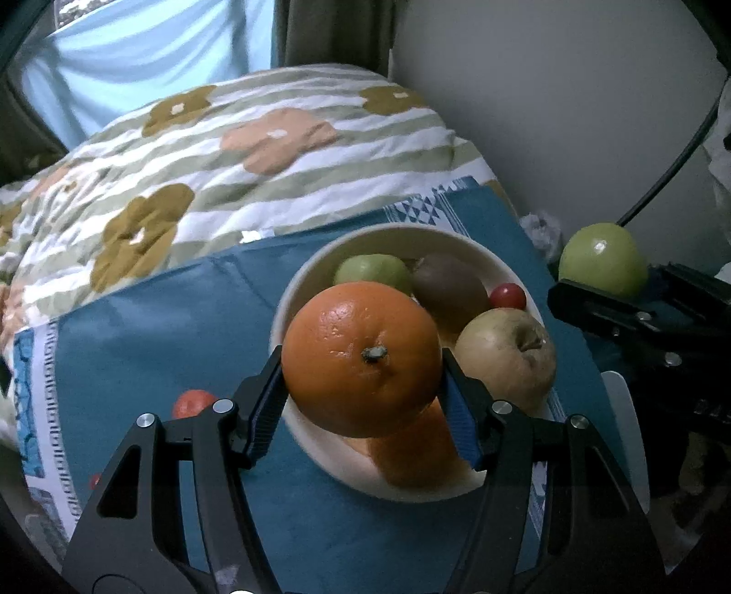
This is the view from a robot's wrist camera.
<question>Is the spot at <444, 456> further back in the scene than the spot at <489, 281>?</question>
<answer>no</answer>
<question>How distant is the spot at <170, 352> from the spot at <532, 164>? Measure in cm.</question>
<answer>~89.1 cm</answer>
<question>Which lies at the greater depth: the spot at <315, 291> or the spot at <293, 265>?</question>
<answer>I'd go with the spot at <293, 265>.</answer>
